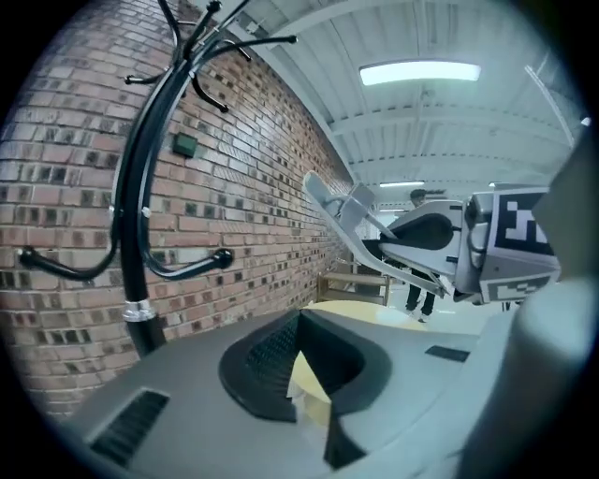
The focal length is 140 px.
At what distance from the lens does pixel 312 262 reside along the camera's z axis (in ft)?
4.549

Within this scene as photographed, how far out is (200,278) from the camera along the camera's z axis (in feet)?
1.686

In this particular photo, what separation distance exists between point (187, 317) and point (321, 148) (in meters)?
1.954

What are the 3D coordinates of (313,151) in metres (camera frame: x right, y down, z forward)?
(0.144, -0.914, 1.372)

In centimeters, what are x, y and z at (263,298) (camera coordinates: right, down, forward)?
(-22.3, 38.5, 82.6)

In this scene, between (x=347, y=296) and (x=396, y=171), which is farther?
(x=396, y=171)

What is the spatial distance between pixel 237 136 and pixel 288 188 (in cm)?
50.5

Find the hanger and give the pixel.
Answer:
(140, 206)

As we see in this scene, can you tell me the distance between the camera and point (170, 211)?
1.349ft

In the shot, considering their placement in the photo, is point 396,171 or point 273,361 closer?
point 273,361

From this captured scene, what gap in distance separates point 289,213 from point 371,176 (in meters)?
3.886

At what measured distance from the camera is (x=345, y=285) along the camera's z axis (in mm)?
2696

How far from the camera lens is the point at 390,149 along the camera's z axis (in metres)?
2.529

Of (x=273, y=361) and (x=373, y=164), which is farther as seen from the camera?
(x=373, y=164)

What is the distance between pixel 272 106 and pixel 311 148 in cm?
60.9

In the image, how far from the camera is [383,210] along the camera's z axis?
16.353ft

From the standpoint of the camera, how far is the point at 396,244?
163 millimetres

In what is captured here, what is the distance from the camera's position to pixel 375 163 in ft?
10.157
